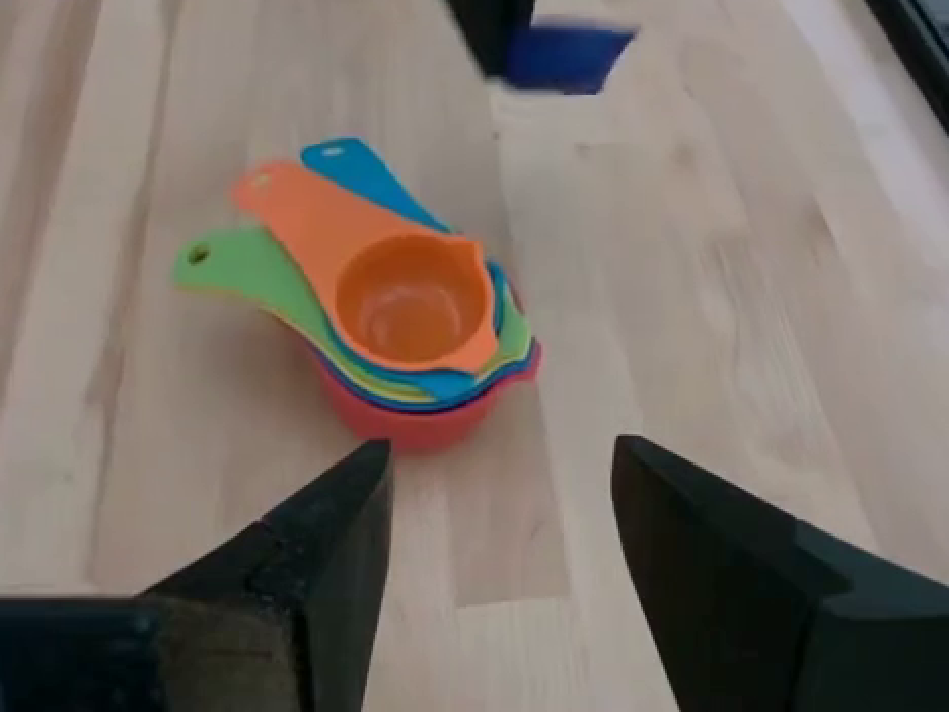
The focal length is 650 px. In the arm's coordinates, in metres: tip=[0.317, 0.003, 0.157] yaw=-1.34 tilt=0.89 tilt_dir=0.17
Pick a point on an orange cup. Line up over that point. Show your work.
Orange cup: at (408, 299)
Spot straight below the gripper: (432, 609)
Offset right in the image ≈ -0.013 m
Offset up in the image ≈ 0.105 m
Image right, in the arm's axes = (cos(yaw), sin(yaw)) = (cos(-1.34), sin(-1.34)) = (0.229, -0.973)
Image up, in the arm's axes = (-sin(yaw), cos(yaw)) = (0.973, 0.229)
Move = offset right × image right + offset up × image up = -0.013 × (0.229, -0.973) + 0.105 × (0.973, 0.229) = (0.099, 0.037) m
Goal = tip + move = (0.317, 0.003) + (0.099, 0.037) = (0.416, 0.040) m
Length of the move = √(0.099² + 0.037²) = 0.106 m
Lined up already (within 0.02 m)? 0.106 ≥ 0.02, so no
